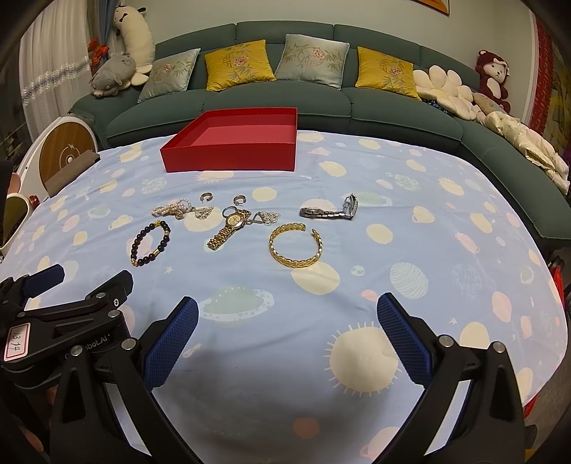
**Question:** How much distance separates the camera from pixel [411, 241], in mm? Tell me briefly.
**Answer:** The distance between the lens and pixel [411, 241] is 244 millimetres.

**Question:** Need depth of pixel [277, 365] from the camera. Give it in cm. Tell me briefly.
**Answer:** Relative to the camera, pixel [277, 365] sits at a depth of 15.2 centimetres.

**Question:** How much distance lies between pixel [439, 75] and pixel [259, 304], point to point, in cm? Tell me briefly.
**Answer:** The Euclidean distance from pixel [439, 75] to pixel [259, 304] measures 181.2 centimetres.

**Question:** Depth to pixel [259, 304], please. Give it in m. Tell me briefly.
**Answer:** Pixel [259, 304] is at a depth of 0.191 metres.

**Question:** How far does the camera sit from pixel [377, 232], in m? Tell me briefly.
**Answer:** Pixel [377, 232] is at a depth of 0.255 metres.

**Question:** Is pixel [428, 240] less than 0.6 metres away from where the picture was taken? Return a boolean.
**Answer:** true

